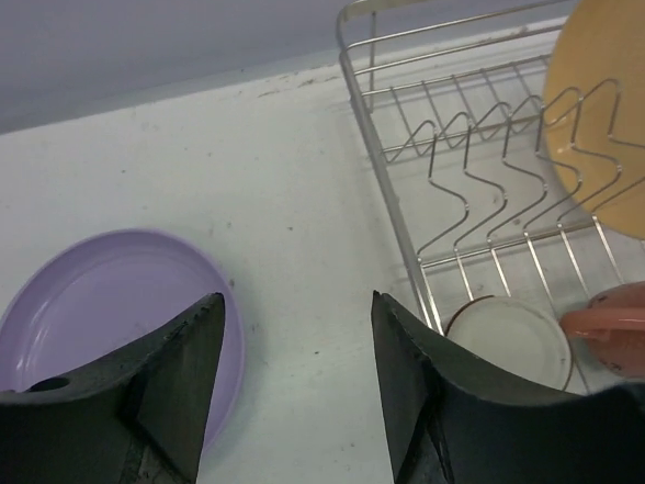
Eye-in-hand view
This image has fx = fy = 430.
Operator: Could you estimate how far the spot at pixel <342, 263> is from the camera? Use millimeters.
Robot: 368 mm
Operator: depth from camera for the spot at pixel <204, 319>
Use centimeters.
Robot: 12.1 cm
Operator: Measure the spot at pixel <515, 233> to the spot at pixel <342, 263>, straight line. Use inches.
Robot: 6.0 in
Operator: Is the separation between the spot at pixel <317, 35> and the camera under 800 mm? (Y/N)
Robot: Y
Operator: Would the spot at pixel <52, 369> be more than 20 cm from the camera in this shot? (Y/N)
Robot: Y
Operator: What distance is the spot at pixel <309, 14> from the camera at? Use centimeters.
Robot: 40.7 cm
